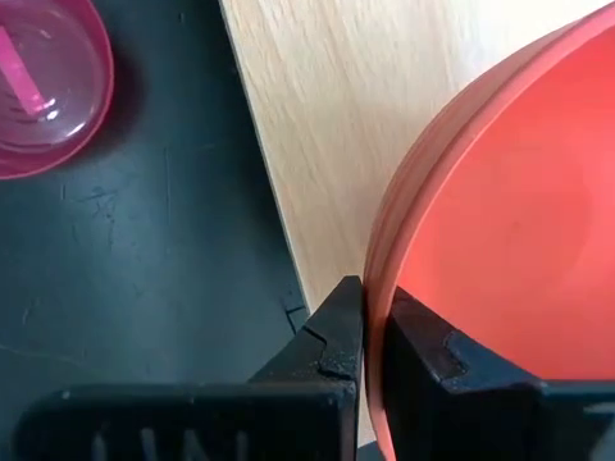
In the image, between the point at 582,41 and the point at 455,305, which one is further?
the point at 455,305

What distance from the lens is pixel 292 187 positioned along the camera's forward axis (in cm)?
15.4

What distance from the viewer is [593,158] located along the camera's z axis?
120 millimetres

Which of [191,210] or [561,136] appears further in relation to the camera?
[191,210]

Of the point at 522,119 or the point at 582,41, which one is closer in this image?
the point at 582,41

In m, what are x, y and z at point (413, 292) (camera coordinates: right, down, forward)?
(0.031, 0.018, 0.121)

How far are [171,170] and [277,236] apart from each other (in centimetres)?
8.3

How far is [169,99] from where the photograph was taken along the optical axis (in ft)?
0.897

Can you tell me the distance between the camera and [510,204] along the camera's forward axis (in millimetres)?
124

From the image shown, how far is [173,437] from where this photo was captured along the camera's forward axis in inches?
1.40

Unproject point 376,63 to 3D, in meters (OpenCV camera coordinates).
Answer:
(0.025, -0.062, 0.153)

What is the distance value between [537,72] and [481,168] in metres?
0.047

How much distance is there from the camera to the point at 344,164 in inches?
6.14

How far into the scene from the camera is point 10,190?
26.4 cm

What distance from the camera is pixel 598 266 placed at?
0.134 metres

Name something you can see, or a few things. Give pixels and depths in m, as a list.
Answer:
- red bowl [568,219]: 0.129 m

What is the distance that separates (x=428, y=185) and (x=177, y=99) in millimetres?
236

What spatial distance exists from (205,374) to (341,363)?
269mm
